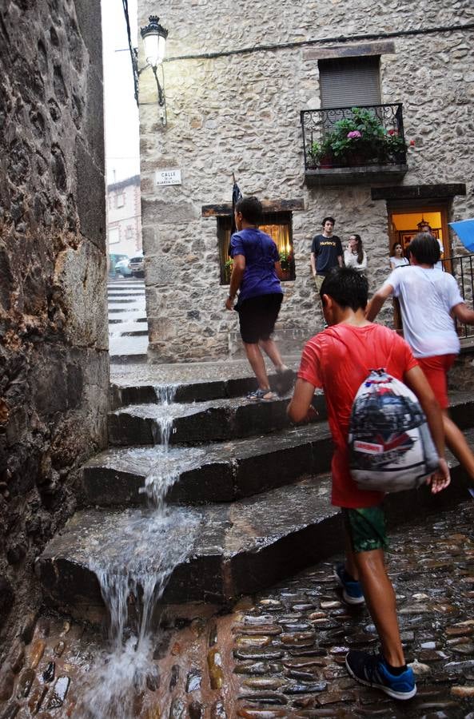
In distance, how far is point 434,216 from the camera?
9211 mm

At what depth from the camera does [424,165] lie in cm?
807

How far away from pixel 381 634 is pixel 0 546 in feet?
4.88

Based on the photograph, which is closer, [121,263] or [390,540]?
[390,540]

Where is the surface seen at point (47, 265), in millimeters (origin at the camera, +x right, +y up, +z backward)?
(-987, 489, -2562)

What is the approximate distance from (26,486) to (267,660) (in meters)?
1.27

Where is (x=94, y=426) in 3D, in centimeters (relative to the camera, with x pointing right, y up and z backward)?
(-93, -44, -321)

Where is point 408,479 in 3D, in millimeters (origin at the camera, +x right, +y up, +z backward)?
(553, -387, -1582)

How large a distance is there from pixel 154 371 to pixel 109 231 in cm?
3657

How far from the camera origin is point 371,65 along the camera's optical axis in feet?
27.2

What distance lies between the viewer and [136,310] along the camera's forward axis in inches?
465

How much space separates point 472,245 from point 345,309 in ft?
11.9

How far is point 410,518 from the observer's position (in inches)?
119

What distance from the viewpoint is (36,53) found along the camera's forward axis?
2.41 metres

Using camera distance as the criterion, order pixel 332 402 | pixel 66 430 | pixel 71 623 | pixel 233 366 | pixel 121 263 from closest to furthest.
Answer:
pixel 332 402, pixel 71 623, pixel 66 430, pixel 233 366, pixel 121 263

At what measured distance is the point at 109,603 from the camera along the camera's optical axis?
7.14 ft

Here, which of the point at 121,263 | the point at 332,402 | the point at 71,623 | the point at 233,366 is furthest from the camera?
the point at 121,263

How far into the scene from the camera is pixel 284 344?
8.09 metres

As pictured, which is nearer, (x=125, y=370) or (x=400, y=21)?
(x=125, y=370)

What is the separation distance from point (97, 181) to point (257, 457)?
7.15 ft

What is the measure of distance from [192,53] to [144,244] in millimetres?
3315

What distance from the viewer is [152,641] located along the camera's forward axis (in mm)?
2104

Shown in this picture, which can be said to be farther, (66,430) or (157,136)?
(157,136)
